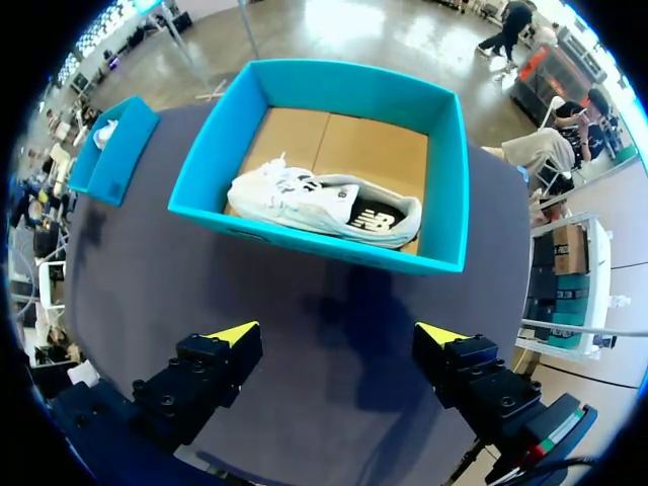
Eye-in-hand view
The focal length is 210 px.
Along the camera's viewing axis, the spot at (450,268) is 21 centimetres out.
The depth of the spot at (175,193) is 21 centimetres.
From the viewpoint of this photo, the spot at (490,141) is 131 centimetres away.
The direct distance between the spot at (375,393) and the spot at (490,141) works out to 199 centimetres.
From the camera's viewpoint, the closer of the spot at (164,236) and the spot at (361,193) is the spot at (361,193).
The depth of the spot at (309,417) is 31 centimetres.
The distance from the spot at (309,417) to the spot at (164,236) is 47 centimetres.
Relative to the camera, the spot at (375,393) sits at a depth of 32 centimetres.
